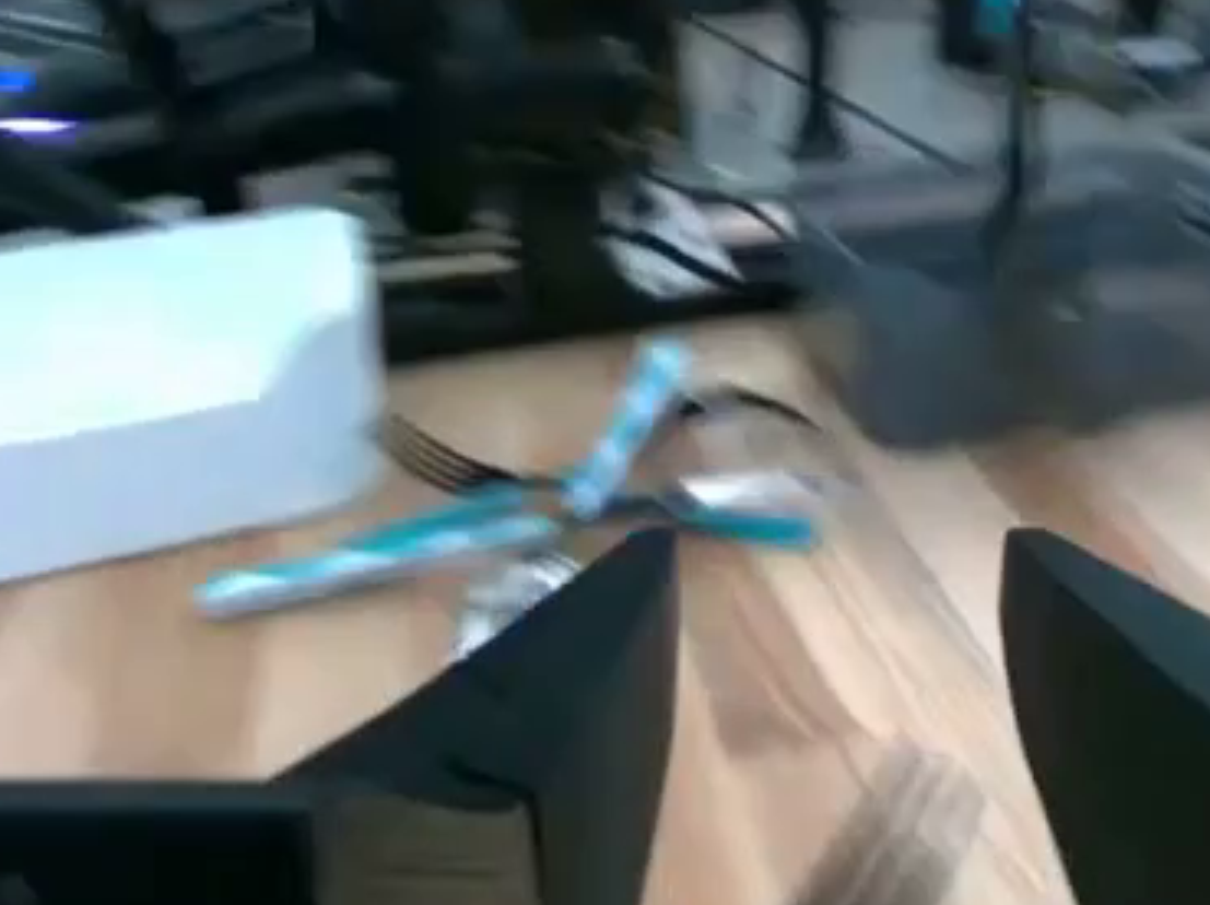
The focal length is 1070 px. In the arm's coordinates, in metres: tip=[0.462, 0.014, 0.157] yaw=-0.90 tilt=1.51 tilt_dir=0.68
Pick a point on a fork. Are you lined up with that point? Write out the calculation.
Fork: pixel (887, 867)
Going straight down, the gripper lands: below the picture
Offset right in the picture: about 0.013 m
Offset up in the picture: about 0.100 m
Picture right, in the arm's axes = (cos(yaw), sin(yaw)) = (cos(-0.90), sin(-0.90)) = (0.622, -0.783)
Picture up, in the arm's axes = (-sin(yaw), cos(yaw)) = (0.783, 0.622)
Move = offset right * picture right + offset up * picture up = 0.013 * (0.622, -0.783) + 0.100 * (0.783, 0.622) = (0.086, 0.052) m
New position = tip + move = (0.462, 0.014) + (0.086, 0.052) = (0.548, 0.066) m
Length of the move = sqrt(0.086^2 + 0.052^2) = 0.100 m
Lined up (within 0.02 m)? 0.100 >= 0.02, so no
